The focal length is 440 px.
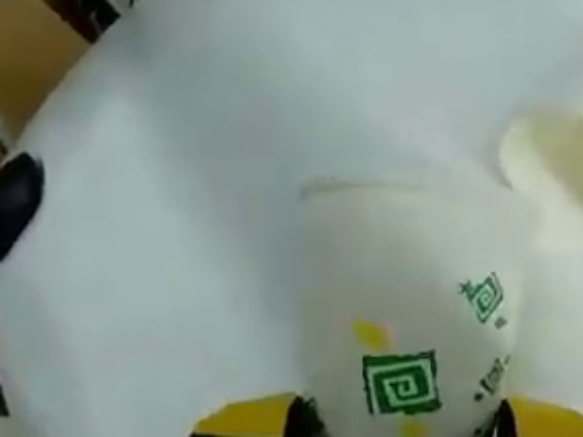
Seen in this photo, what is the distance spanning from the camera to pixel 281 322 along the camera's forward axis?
0.18 m

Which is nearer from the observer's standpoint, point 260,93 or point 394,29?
point 394,29

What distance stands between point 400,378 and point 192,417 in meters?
0.14

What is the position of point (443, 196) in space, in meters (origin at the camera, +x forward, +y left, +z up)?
(0.087, -0.032, 0.004)

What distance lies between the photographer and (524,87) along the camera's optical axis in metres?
0.17

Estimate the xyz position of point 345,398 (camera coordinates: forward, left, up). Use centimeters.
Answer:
(9.3, -1.1, -4.1)

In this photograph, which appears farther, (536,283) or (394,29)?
(394,29)

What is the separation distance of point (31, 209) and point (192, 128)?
160 mm

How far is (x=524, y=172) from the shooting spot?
0.16 meters

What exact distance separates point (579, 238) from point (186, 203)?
19.0cm

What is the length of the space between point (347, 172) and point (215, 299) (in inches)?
3.40

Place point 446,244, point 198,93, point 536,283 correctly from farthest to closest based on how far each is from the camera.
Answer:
point 198,93
point 536,283
point 446,244

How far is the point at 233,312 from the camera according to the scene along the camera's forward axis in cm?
19.7

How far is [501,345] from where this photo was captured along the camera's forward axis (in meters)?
0.09

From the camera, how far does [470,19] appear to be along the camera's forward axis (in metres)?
0.19

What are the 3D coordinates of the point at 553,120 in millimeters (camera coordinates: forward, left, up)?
(99, -69, 26)

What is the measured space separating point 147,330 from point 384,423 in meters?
0.16

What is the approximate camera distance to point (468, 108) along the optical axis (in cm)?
17.8

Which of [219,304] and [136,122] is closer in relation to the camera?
[219,304]

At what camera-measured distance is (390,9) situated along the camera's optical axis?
21.6 cm

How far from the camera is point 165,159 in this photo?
24.7cm

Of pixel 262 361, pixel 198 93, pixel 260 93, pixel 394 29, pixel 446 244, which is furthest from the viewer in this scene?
pixel 198 93

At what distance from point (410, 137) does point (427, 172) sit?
1.9cm
